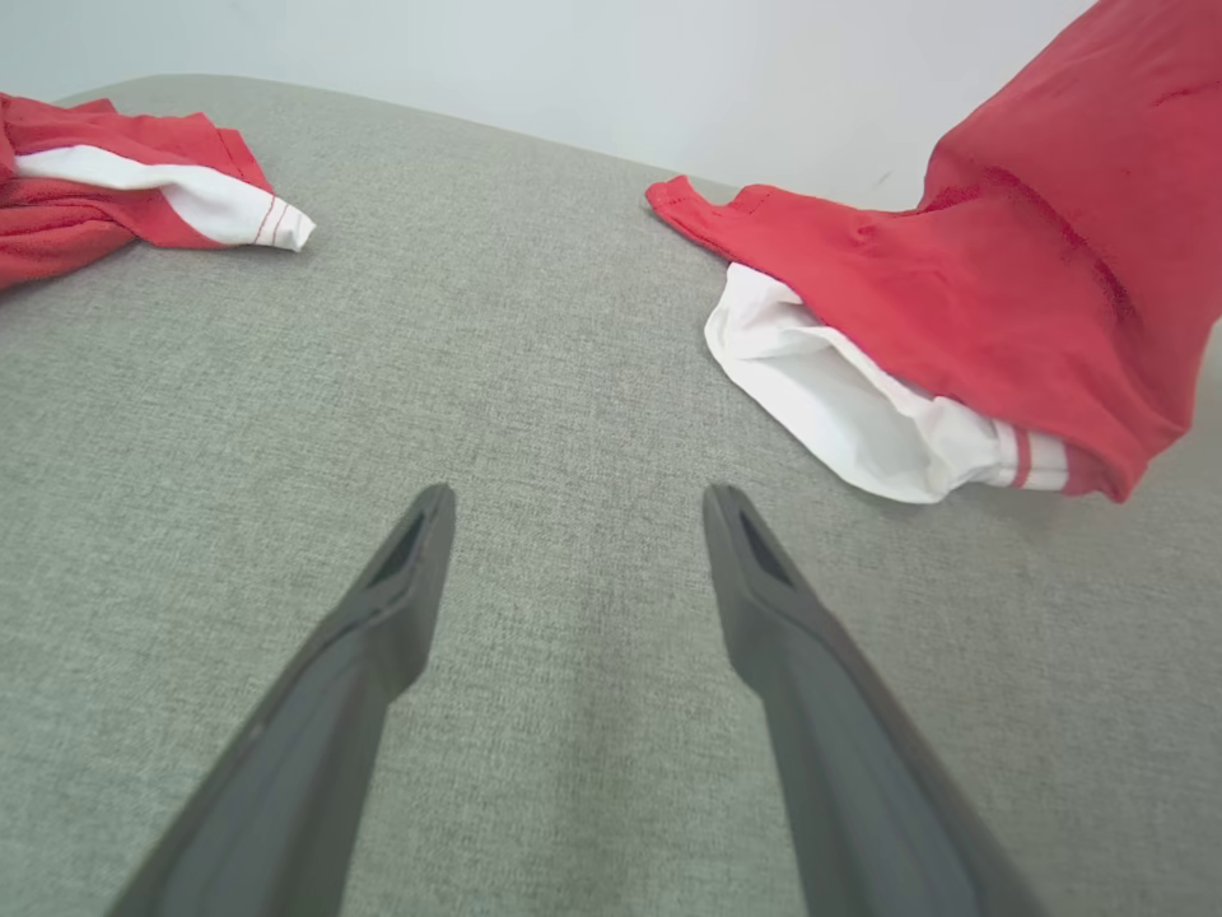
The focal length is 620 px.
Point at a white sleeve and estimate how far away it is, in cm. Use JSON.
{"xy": [839, 408], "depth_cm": 22.3}
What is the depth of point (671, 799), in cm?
14.6
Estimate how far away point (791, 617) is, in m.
0.080
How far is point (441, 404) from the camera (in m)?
0.203
